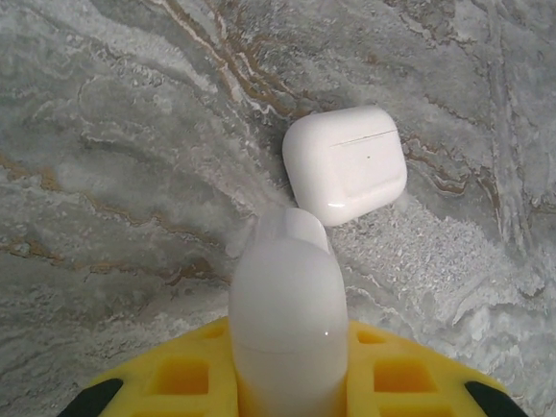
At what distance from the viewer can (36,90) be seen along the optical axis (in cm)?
10.7

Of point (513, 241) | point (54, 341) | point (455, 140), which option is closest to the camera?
point (54, 341)

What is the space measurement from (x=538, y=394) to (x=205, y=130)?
27.2 centimetres

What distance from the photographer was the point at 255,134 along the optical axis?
0.148 meters

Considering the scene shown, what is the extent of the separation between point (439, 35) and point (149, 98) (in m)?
0.199

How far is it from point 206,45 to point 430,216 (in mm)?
144

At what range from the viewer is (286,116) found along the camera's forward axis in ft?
0.516

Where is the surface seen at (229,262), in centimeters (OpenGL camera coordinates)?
(-1.7, -1.9, -13.4)

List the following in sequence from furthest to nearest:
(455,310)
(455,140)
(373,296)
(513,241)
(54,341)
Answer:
(513,241), (455,140), (455,310), (373,296), (54,341)

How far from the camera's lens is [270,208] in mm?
147

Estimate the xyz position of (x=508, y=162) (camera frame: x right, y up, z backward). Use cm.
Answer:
(16.6, 3.3, -26.8)

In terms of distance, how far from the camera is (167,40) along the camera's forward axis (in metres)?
0.131

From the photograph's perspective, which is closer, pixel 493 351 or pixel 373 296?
pixel 373 296

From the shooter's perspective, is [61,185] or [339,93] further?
[339,93]

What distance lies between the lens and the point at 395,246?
185 millimetres

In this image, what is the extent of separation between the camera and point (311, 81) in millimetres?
168

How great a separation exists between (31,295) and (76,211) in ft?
0.082

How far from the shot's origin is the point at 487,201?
243 millimetres

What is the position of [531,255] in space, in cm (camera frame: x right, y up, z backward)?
(18.3, -3.3, -26.9)

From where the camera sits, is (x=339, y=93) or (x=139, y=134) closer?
(x=139, y=134)

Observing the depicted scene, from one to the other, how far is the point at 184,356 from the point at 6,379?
57 millimetres

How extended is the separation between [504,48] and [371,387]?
1.048 feet

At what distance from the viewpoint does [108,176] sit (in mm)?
115
